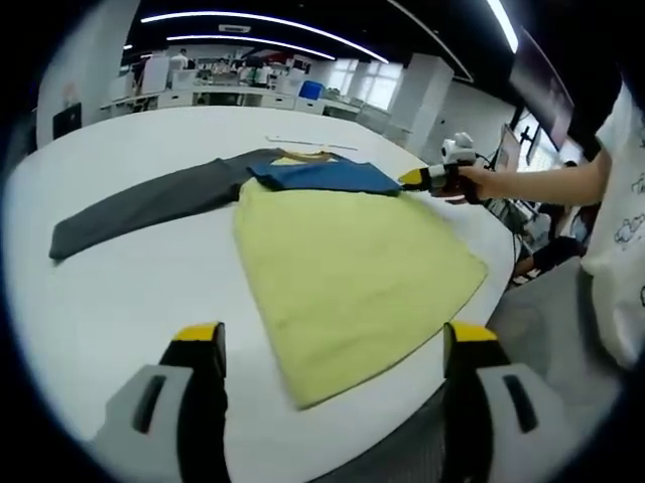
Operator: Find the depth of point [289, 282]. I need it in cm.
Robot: 19 cm.
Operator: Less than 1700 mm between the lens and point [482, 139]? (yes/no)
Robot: No.
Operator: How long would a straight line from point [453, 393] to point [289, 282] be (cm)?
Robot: 16 cm.
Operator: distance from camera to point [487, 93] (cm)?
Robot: 313 cm.
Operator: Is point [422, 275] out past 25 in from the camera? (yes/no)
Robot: No.
